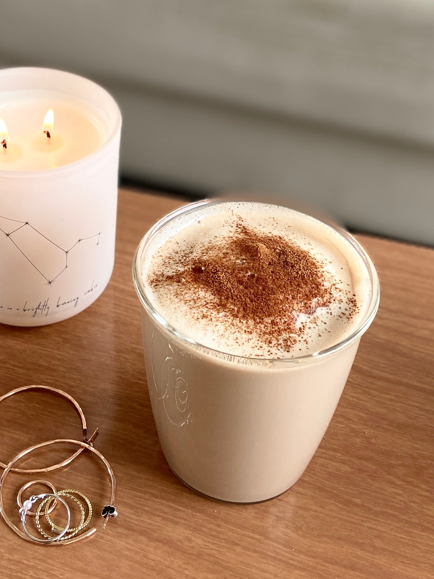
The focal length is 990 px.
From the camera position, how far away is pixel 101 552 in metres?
0.48

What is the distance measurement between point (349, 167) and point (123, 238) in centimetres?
63

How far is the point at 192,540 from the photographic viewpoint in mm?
491

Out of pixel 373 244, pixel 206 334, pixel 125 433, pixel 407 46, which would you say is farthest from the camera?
pixel 407 46

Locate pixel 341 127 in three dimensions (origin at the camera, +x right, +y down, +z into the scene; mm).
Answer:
(146, -191, 1167)

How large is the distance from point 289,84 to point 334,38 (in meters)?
0.08

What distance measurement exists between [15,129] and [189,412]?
0.65 ft

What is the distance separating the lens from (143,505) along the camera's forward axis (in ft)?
1.65

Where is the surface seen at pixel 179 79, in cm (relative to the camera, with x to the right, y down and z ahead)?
(-4, -25, 117)

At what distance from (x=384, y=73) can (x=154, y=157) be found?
1.18ft

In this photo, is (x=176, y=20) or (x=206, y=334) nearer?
(x=206, y=334)

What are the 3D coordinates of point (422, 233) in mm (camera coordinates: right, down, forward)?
(254, -72, 1264)

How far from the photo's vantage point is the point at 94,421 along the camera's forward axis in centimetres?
54

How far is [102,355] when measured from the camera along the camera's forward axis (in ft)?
1.89

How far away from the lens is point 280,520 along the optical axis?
0.50m

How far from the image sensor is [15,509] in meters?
0.49

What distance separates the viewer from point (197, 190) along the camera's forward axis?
1.34 m

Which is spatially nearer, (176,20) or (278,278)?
(278,278)

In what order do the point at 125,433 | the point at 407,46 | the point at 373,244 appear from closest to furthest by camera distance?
1. the point at 125,433
2. the point at 373,244
3. the point at 407,46

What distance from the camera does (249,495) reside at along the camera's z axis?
0.50m

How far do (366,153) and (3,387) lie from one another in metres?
0.76

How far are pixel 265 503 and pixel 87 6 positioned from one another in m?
0.78

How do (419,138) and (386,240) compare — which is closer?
(386,240)
